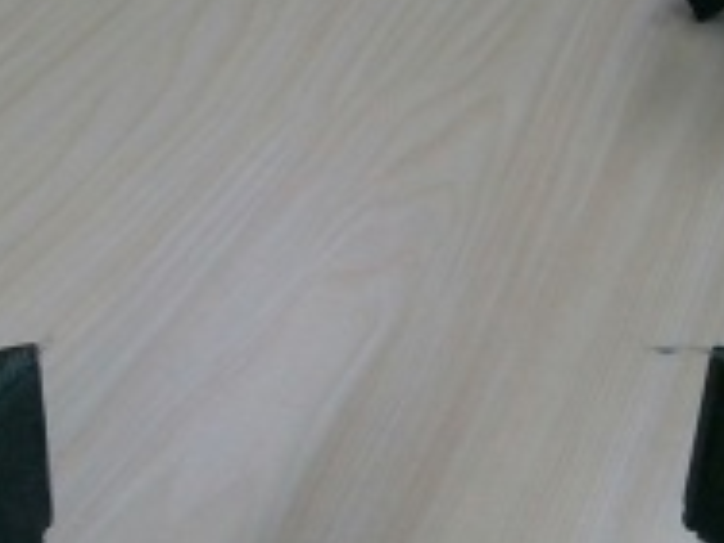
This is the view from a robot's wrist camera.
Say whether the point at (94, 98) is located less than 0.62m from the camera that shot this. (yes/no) yes
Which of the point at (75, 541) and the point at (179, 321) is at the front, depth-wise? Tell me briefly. The point at (75, 541).
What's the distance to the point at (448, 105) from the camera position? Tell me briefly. Roughly 0.353m from the viewpoint.
